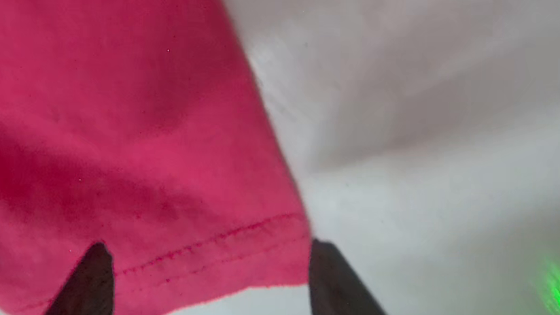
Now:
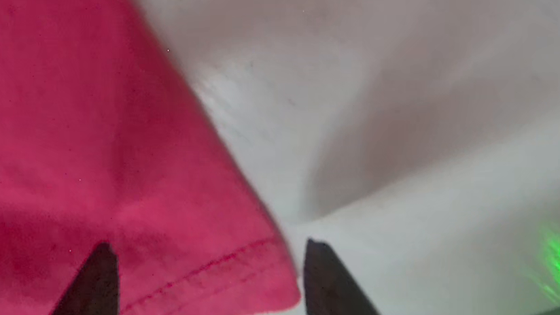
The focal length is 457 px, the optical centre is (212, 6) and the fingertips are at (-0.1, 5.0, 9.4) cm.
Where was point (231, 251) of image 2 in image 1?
[259, 220]
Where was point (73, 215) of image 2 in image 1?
[119, 167]
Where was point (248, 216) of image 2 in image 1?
[279, 189]
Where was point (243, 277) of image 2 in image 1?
[266, 246]
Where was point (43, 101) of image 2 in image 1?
[113, 55]
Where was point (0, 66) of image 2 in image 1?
[82, 18]
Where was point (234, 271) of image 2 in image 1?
[259, 240]
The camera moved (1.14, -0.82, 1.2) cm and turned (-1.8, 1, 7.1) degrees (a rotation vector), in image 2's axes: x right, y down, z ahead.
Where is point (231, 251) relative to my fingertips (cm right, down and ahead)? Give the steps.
Same point in image 1: (259, 220)
Lens distortion: small
With the camera's turn undone = (259, 220) rotated by (1.8, -1, -7.1) degrees = (275, 196)
Disparity in y = 196 - 251 = -55 px
Pixels from centre = 196 - 6 = 190 px
Depth = (focal length · move down - pixels from centre · move ahead) / disparity = (457 · (-0.82) - 190 · 1.2) / (-55) = (-374.74 - 228) / (-55) = -602.74 / (-55) = 11.0 cm
Right of the camera ≈ 0.5 cm
Down from the camera ≈ 5.5 cm
From the fingertips = (right, down, depth) - fingertips = (0.5, 5.5, 11.0) - (-0.1, 5.0, 9.4) = (0.6, 0.5, 1.6) cm
Between the fingers? maybe
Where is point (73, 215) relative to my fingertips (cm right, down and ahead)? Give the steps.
Same point in image 1: (119, 167)
Lens distortion: small
With the camera's turn undone = (119, 167) rotated by (1.8, -1, -7.1) degrees = (131, 162)
Disparity in x = 131 - 73 = 58 px
Pixels from centre = 131 - 212 = -81 px
Depth = (focal length · move right - pixels from centre · move ahead) / disparity = (457 · 1.14 - (-81) · 1.2) / 58 = (520.98 - (-97.2)) / 58 = 618.18 / 58 = 10.7 cm
Right of the camera ≈ -3.2 cm
Down from the camera ≈ 4.6 cm
From the fingertips = (right, down, depth) - fingertips = (-3.2, 4.6, 10.7) - (-0.1, 5.0, 9.4) = (-3.1, -0.4, 1.3) cm
Between the fingers? maybe
